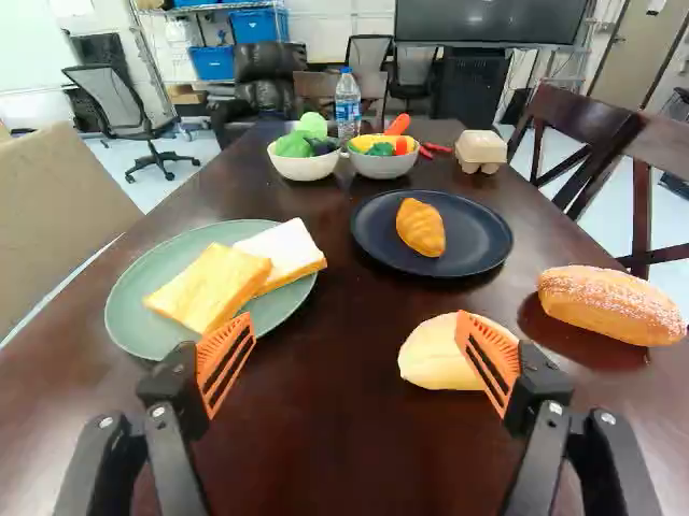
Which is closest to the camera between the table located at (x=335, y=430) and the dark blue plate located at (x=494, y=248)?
The table, I think.

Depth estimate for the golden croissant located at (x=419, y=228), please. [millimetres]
The camera is 380 millimetres from the golden croissant located at (x=419, y=228).

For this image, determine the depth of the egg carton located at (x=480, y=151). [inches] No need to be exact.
The egg carton located at (x=480, y=151) sits about 23 inches away.

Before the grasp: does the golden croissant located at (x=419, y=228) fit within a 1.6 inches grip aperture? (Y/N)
N

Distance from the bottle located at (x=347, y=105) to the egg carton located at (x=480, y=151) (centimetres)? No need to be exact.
About 33 centimetres apart.

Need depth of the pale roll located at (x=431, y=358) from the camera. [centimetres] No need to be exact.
That's 21 centimetres.

